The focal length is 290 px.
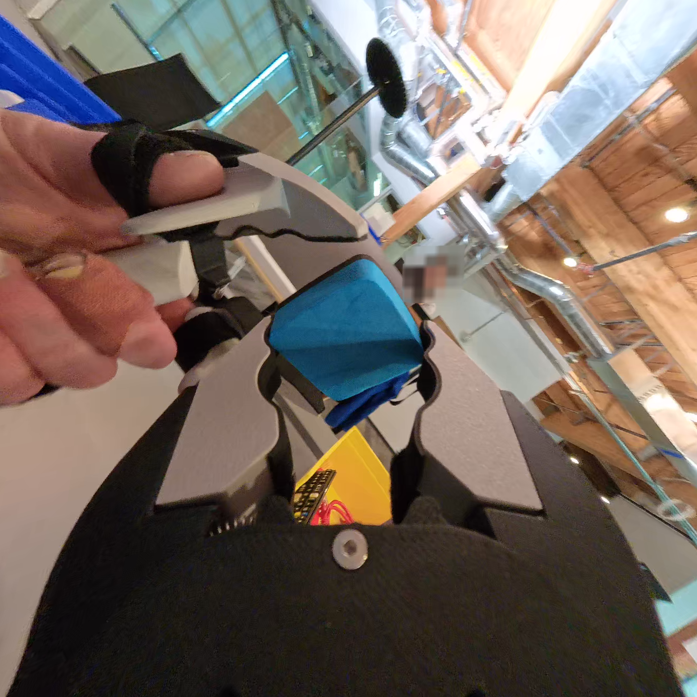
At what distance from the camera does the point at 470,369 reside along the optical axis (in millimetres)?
98

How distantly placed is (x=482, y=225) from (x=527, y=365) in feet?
8.55

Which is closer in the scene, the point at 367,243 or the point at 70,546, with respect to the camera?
the point at 70,546

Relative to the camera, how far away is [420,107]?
3687 millimetres

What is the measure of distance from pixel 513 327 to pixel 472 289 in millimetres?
872

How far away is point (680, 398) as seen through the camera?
3.45 meters

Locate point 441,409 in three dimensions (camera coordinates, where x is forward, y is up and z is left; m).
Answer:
(0.083, -0.017, -0.026)

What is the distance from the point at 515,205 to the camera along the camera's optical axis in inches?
107.83

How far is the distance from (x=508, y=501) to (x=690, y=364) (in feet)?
13.29

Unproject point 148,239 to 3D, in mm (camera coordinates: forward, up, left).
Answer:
(135, 50, 92)

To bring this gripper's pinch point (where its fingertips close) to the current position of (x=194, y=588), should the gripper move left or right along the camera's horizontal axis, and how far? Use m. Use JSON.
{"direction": "left", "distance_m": 0.024}

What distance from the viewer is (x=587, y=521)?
5.8 centimetres

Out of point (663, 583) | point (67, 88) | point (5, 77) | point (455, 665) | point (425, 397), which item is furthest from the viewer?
point (663, 583)

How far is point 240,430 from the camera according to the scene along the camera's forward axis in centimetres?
7.5

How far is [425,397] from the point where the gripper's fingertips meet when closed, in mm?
63

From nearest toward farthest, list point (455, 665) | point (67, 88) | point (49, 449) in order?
point (455, 665), point (49, 449), point (67, 88)

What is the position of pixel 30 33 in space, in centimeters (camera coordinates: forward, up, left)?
(76.5, 82.3, 83.3)

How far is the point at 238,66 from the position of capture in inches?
195.07

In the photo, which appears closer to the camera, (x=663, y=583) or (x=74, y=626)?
(x=74, y=626)

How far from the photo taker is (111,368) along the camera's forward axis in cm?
12.2

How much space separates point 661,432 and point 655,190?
90.06 inches

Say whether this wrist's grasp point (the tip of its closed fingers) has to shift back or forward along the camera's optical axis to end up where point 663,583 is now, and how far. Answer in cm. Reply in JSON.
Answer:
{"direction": "forward", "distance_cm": 438.6}

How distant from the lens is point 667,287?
2.65m

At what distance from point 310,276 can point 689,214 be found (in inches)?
130.66

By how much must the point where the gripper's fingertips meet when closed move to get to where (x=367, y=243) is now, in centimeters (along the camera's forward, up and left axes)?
(51.1, 22.4, -4.2)

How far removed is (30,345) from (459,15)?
12.470 ft
